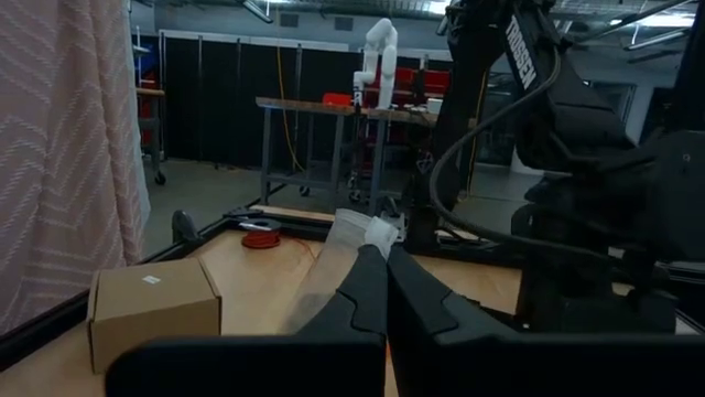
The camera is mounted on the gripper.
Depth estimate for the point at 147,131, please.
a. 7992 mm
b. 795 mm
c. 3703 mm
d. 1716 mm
c. 3703 mm
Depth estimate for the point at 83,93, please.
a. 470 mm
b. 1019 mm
b. 1019 mm
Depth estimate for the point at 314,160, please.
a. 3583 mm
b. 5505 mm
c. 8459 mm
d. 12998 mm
a. 3583 mm
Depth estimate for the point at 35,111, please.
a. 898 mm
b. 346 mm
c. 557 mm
a. 898 mm
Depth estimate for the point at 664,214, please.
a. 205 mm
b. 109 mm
a. 205 mm
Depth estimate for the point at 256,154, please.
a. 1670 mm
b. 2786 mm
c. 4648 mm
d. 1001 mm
c. 4648 mm
